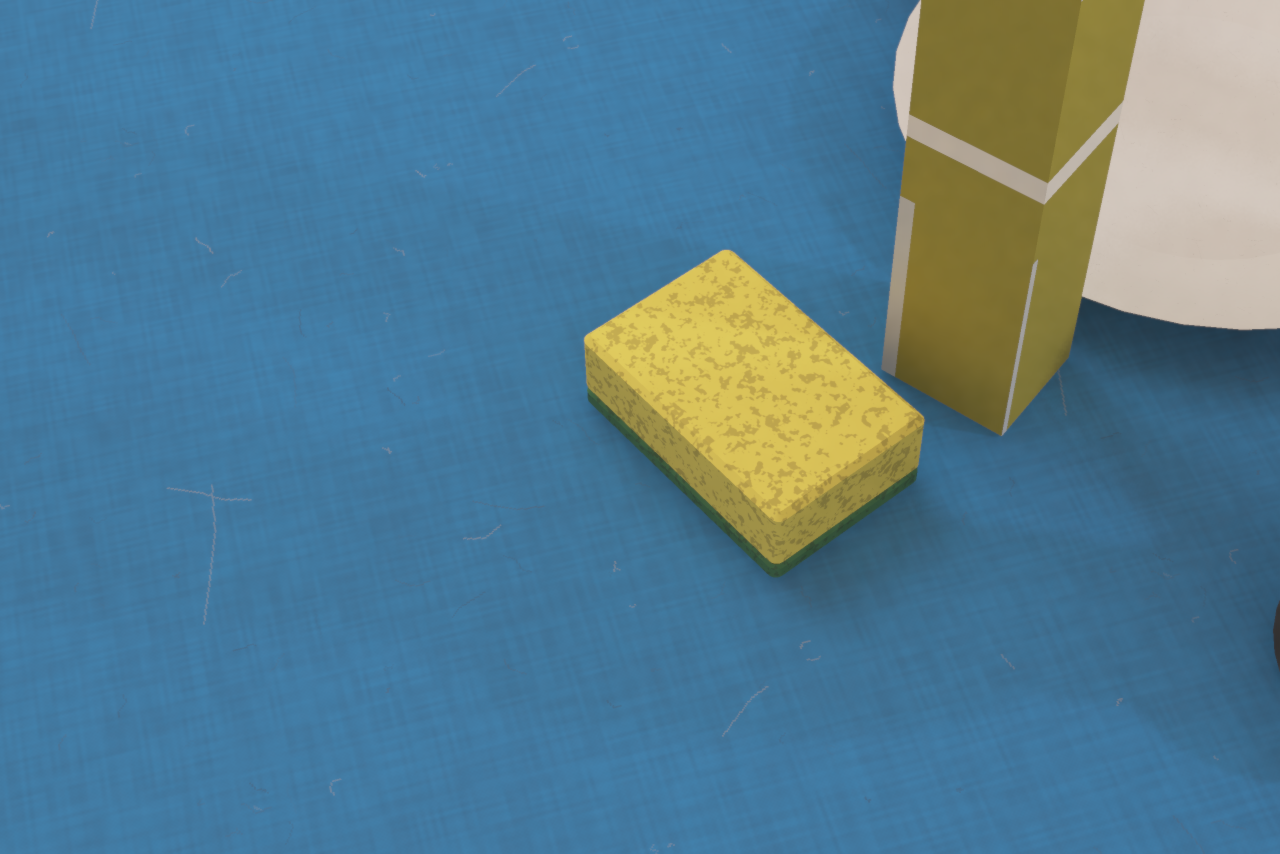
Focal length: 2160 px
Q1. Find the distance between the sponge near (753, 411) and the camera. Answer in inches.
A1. About 24.4 inches

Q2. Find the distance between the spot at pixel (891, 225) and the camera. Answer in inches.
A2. About 27.7 inches

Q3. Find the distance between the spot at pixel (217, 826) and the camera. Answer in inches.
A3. About 22.6 inches

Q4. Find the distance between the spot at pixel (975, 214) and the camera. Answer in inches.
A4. About 23.2 inches

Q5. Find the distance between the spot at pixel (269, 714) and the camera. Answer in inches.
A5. About 23.4 inches

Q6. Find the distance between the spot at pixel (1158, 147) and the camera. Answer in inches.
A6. About 28.3 inches

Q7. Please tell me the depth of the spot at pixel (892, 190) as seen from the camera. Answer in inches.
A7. About 28.1 inches

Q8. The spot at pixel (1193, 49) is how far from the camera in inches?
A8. About 29.4 inches

